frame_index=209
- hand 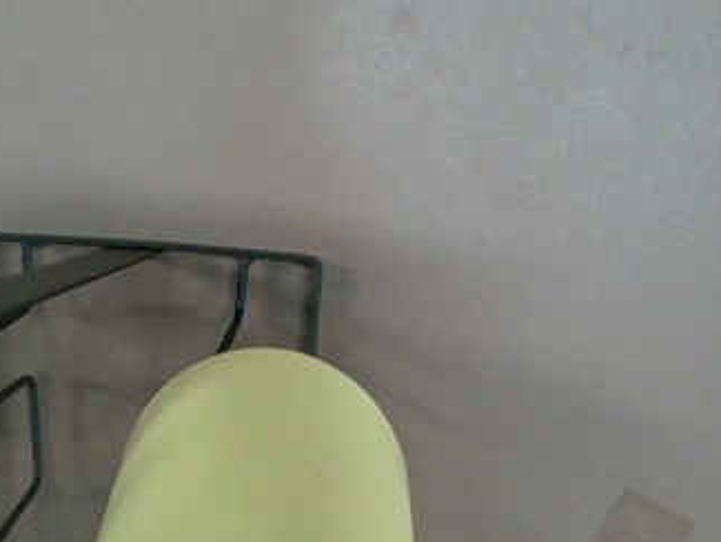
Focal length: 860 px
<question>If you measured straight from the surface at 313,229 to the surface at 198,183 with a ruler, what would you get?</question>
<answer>Roughly 0.044 m in a straight line.</answer>
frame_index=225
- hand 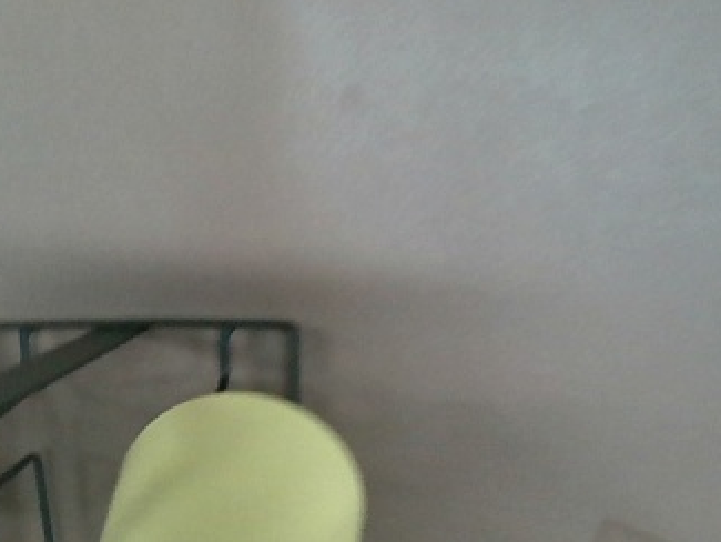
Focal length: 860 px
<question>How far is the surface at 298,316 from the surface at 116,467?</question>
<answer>Best guess: 0.095 m.</answer>
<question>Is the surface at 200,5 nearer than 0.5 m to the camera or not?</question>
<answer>yes</answer>
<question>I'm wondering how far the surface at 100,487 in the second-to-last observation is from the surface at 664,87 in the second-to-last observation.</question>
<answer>~0.245 m</answer>
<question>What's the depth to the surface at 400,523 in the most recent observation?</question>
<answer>Approximately 0.327 m.</answer>
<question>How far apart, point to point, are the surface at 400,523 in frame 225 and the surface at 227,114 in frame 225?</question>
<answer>About 0.167 m, straight-line.</answer>
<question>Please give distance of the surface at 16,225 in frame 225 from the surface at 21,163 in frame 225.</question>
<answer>0.023 m or so.</answer>
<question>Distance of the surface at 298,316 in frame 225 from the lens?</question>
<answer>The surface at 298,316 in frame 225 sits about 0.322 m away.</answer>
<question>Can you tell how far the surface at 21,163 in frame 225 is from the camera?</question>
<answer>Somewhere near 0.321 m.</answer>
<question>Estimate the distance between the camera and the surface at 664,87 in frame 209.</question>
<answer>Depth: 0.294 m.</answer>
